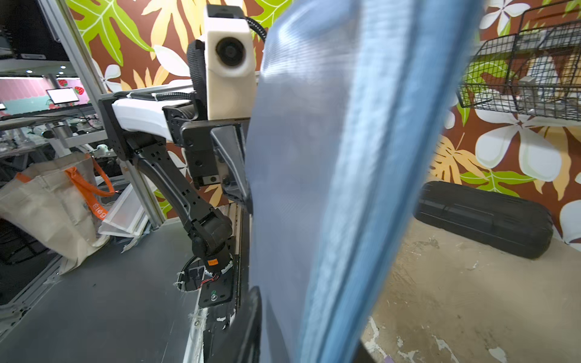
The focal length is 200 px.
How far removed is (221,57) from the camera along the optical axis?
15.3cm

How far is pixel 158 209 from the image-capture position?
72.1 cm

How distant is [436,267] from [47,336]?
843mm

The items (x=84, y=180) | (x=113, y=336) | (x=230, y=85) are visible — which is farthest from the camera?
(x=84, y=180)

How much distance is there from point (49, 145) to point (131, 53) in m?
0.441

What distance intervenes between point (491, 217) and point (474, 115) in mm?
309

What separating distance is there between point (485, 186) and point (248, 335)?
2.628 feet

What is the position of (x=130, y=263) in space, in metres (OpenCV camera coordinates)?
(-0.456, 0.222, 0.584)

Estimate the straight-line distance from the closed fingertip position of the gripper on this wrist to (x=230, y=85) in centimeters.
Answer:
15.6

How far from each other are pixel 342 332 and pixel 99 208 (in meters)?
0.865

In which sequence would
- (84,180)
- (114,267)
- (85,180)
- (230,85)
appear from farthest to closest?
(85,180) → (84,180) → (114,267) → (230,85)

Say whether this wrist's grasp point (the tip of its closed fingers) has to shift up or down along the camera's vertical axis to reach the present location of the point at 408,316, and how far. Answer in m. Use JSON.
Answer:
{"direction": "down", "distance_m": 0.179}

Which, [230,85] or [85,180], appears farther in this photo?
[85,180]

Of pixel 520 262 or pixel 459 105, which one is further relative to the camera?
pixel 459 105

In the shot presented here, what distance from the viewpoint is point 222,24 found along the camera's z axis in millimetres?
143

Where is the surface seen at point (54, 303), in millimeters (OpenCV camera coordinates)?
(-579, 284, 502)

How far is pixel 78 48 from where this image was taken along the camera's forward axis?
510 mm

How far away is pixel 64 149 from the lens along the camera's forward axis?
685 mm

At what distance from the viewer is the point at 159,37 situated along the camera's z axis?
0.546 meters

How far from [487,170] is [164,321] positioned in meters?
0.903

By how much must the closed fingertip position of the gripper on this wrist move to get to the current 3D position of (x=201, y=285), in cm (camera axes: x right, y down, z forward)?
(-20.6, 17.9, 38.3)

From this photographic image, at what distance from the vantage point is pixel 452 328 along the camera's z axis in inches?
13.51

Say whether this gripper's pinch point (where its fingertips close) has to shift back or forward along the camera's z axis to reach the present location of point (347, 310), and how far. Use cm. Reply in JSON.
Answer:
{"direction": "back", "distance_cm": 4.8}

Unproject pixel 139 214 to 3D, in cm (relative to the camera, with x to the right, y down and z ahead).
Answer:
(-51.5, 11.0, 70.1)

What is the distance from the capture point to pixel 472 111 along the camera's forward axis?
0.600 m

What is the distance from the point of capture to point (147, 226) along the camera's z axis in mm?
699

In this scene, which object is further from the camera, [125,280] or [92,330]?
[125,280]
